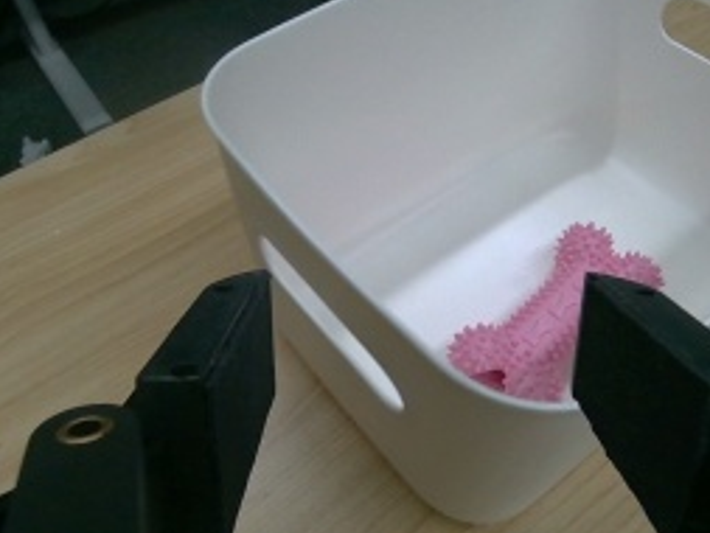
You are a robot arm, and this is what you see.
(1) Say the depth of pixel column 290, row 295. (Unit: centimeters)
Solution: Somewhere near 23.9 centimeters.
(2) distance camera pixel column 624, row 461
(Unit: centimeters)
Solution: Roughly 8.7 centimeters.
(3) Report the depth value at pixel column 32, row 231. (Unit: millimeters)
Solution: 371 millimeters.
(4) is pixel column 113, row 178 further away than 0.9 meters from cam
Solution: No
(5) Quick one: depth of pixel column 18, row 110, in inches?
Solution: Estimated at 57.8 inches.
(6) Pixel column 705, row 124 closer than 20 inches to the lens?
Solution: Yes
